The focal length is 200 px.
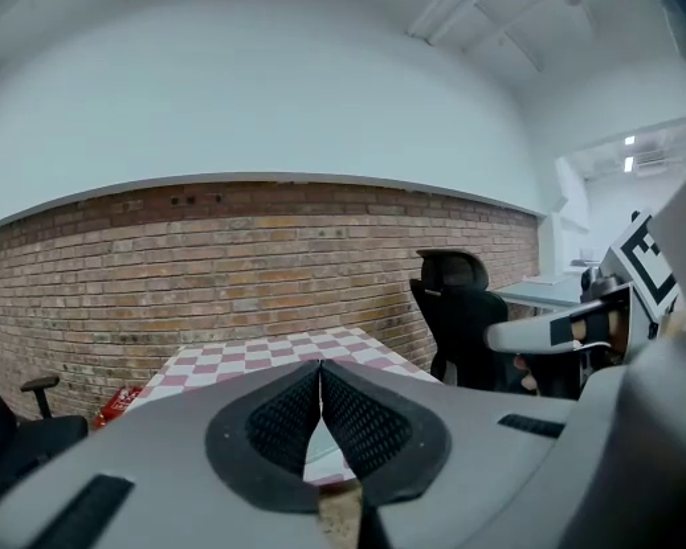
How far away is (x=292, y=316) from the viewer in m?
0.856

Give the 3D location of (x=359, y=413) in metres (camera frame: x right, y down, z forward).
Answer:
(0.008, 0.058, 0.076)

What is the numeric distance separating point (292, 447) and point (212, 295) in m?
0.826

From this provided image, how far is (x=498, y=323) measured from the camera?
1.863 feet

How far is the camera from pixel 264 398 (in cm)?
6.4

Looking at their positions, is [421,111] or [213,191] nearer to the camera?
[213,191]

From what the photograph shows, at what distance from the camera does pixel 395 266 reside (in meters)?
1.050

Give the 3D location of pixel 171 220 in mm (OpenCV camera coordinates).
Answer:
(-702, -219, 634)

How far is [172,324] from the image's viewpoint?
0.660 m

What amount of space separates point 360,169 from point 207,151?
2.052ft

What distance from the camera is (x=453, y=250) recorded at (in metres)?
0.665

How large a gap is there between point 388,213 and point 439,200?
41.7cm

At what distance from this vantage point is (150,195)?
1.913ft

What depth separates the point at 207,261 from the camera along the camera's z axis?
2.316 ft

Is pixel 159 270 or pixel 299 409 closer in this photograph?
pixel 299 409

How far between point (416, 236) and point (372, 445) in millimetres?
1144

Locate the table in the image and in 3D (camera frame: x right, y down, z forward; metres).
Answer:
(240,356), at (-0.362, 0.302, 0.641)

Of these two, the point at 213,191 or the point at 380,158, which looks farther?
the point at 380,158
